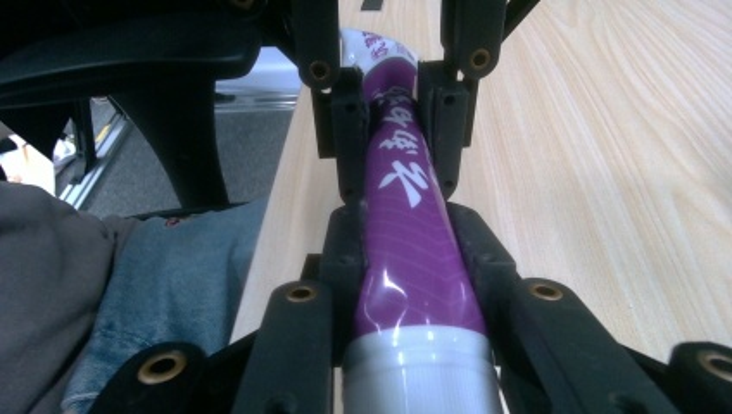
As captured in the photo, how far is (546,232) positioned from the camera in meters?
0.207

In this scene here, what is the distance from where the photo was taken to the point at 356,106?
0.276ft

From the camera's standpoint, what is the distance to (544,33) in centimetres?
33.5

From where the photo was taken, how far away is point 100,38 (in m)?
0.336

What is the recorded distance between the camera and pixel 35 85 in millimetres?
306

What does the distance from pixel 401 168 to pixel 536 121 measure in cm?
21.7

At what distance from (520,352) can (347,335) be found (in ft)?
0.103

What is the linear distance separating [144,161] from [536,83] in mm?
1141

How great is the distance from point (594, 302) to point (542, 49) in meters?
0.233

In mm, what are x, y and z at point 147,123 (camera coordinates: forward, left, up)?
(373, 218, 84)

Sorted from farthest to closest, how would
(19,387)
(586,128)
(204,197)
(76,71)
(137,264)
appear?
(204,197) → (76,71) → (137,264) → (586,128) → (19,387)

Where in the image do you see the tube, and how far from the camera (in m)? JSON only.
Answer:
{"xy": [415, 285], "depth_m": 0.068}

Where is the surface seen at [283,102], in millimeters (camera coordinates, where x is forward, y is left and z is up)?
(1325, 288, 369)

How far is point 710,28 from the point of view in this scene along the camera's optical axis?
32.2 centimetres

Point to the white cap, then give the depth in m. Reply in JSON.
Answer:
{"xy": [418, 370], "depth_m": 0.060}

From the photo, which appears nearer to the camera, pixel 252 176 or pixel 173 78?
pixel 173 78

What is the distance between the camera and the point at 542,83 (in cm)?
28.9

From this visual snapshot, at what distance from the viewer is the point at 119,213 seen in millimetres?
996

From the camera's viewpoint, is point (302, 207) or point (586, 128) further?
point (586, 128)
